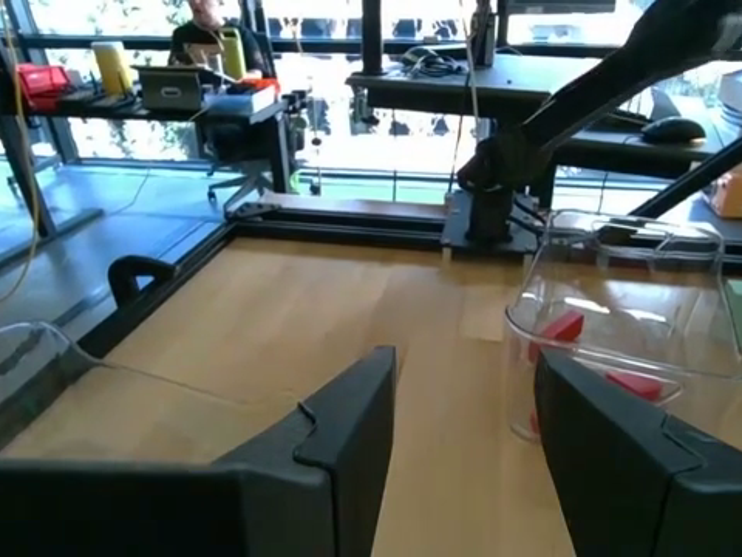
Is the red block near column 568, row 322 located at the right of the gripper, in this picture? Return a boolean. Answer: true
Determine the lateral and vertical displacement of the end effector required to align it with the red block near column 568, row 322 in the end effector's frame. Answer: right 149 mm; down 163 mm
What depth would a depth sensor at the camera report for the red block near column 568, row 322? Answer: approx. 526 mm
